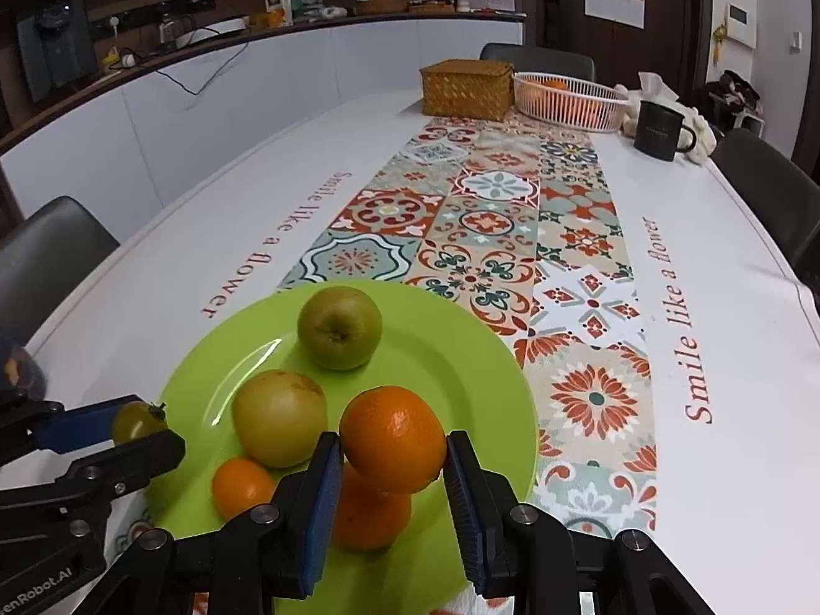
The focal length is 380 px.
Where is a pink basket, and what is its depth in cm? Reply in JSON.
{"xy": [589, 106], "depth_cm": 53.2}
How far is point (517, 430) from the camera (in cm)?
18.0
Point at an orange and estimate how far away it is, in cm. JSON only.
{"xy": [392, 437], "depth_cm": 10.2}
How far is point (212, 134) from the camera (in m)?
1.004
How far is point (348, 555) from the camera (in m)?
0.153
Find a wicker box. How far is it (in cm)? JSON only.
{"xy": [457, 87], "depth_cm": 57.9}
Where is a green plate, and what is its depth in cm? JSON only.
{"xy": [434, 350], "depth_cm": 22.8}
